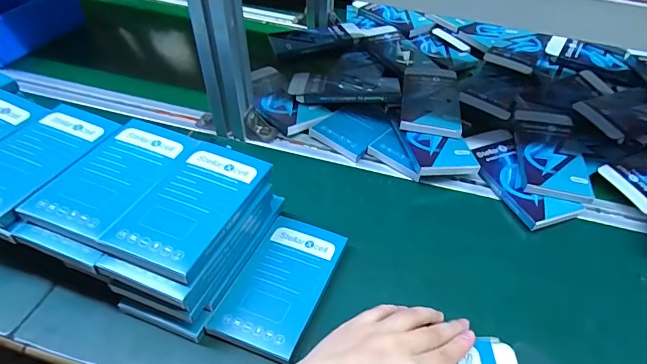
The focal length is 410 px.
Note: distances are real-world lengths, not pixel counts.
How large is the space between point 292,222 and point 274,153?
13.2 centimetres

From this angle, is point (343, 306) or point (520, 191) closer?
point (343, 306)

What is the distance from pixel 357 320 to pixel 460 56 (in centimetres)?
54.1

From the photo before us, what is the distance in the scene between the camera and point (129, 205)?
346 mm

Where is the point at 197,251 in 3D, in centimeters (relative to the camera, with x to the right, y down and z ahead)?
(-9.5, 5.3, 31.5)

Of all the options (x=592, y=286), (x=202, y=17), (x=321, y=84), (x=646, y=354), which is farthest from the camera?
(x=321, y=84)

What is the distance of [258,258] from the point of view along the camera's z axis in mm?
395

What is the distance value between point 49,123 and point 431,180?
401 millimetres

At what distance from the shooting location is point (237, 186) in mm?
366

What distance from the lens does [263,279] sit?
0.372 m

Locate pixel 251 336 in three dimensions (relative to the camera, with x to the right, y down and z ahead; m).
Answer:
(-0.059, 0.128, 0.335)

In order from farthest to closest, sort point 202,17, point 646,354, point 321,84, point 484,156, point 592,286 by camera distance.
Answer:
point 321,84 > point 484,156 > point 202,17 > point 592,286 > point 646,354

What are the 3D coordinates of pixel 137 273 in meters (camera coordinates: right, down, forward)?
(-0.140, 0.070, 0.318)

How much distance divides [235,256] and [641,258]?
0.415m

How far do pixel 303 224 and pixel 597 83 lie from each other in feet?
1.679

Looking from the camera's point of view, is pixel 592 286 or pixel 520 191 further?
pixel 520 191

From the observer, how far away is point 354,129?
535 millimetres

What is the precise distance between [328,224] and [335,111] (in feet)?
0.634

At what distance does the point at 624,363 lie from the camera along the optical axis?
325mm

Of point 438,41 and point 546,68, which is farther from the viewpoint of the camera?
point 438,41

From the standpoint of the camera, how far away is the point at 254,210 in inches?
14.76

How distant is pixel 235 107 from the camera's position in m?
0.506

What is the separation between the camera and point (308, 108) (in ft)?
1.868
